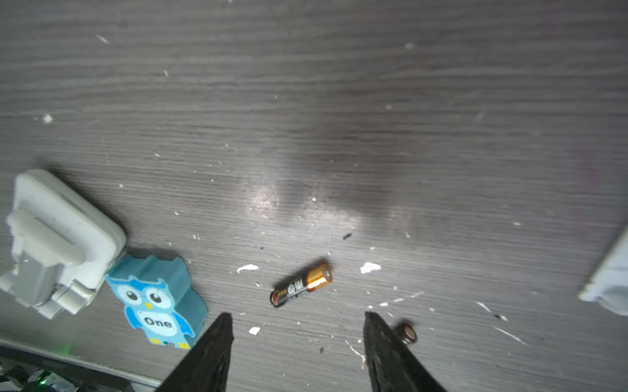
**Question:** Is point (426, 20) more remote from the camera than point (537, 285)?
A: No B: Yes
**Answer:** A

**Question:** How far is point (245, 283) beyond point (108, 117) as seen from the camera?
A: 0.036 m B: 0.020 m
**Answer:** A

**Question:** Camera-to-point (481, 44) range?
A: 0.075 m B: 0.136 m
**Answer:** A

**Question:** Tell me the distance from the viewpoint to the table seen at (339, 101).
A: 0.029 m B: 0.051 m C: 0.090 m
**Answer:** C

**Question:** How far does point (438, 23) lie from the point of view of this shot?
A: 0.039 m B: 0.074 m C: 0.270 m D: 0.142 m
**Answer:** B

**Question:** Depth reading at point (138, 22)?
A: 0.053 m B: 0.091 m C: 0.270 m D: 0.157 m
**Answer:** B

